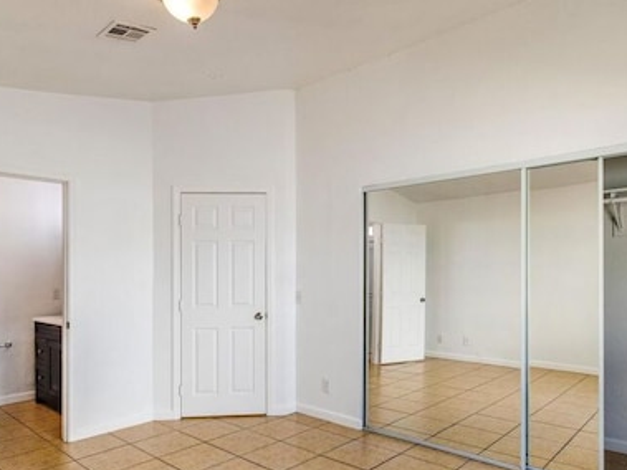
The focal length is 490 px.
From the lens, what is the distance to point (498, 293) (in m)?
3.47

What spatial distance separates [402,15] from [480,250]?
1664 mm

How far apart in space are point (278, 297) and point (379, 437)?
147cm

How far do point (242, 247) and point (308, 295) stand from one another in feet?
2.42

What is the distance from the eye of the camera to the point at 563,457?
10.2 feet

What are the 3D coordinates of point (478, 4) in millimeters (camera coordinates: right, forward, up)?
(1005, 3185, 1399)

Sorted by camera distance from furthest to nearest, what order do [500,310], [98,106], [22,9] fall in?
[98,106]
[500,310]
[22,9]

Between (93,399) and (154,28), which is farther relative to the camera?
(93,399)

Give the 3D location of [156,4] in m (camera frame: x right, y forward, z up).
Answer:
(-0.88, 2.81, 1.27)

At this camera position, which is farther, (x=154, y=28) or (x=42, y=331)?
(x=42, y=331)

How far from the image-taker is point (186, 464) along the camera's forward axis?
3234 millimetres

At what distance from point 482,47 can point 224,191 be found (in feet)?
7.61

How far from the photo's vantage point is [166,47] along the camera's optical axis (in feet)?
11.0

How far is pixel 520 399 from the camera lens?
324 cm

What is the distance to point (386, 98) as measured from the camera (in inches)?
156

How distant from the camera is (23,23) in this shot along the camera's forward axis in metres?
2.88

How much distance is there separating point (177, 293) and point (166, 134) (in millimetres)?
1415

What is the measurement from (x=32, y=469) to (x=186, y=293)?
1757 mm

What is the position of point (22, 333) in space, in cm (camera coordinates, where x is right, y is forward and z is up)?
(-299, 485, -101)

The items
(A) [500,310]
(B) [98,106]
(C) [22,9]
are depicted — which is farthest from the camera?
(B) [98,106]

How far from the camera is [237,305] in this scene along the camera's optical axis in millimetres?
4366

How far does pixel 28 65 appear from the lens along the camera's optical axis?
3.38m

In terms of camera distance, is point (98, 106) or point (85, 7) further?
point (98, 106)
